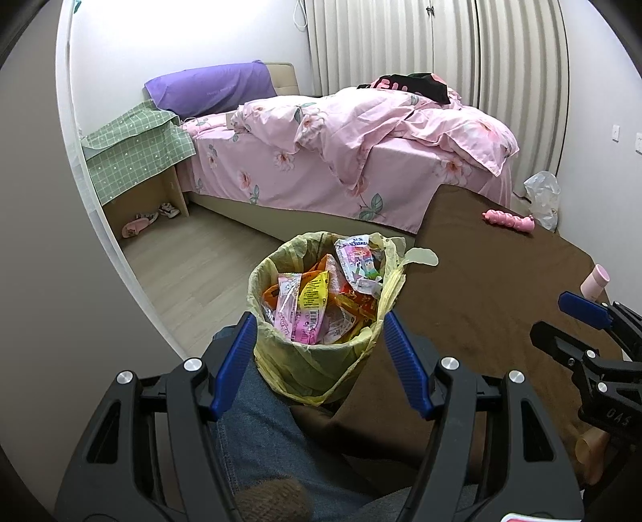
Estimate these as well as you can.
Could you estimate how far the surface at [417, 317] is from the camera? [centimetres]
26
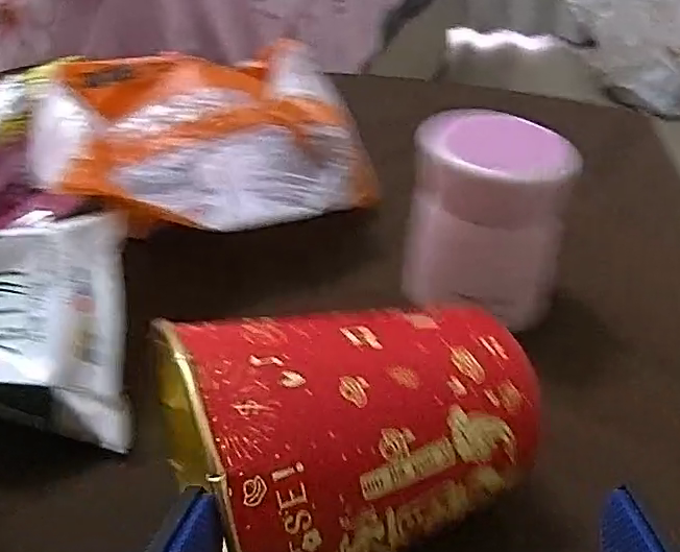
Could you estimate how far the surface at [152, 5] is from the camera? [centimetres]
47
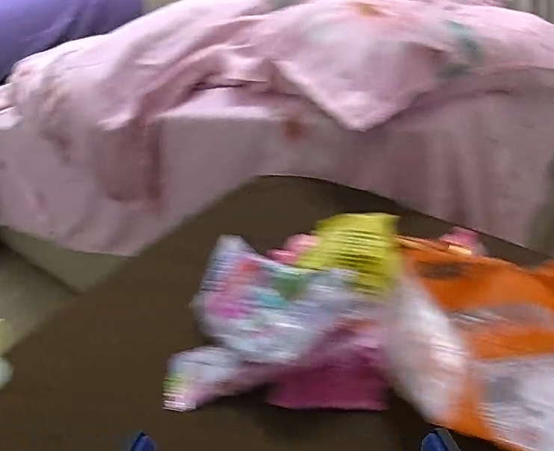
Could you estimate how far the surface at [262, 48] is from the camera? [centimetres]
56
